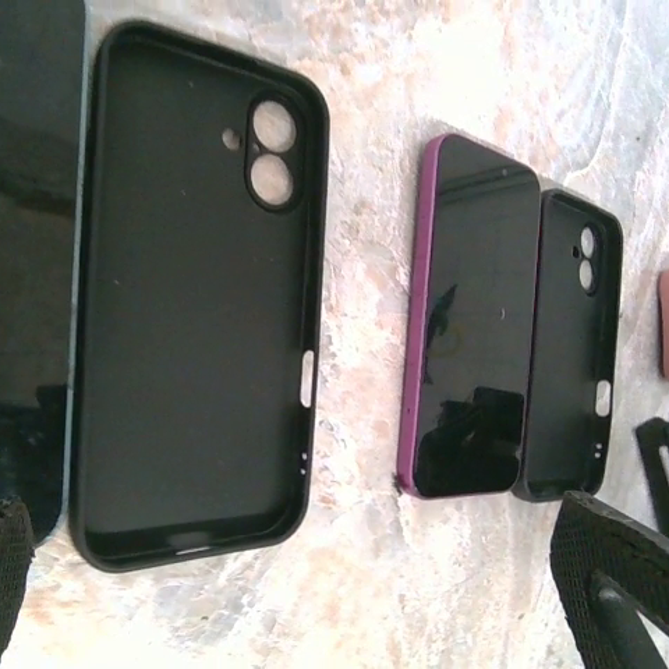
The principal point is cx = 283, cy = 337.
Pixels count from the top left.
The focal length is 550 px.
Question: Output the position of the purple phone minus the position of the fingertips, along camera axes x right, y down, z forward, in centimetres.
Answer: 7.8, -5.3, 13.2

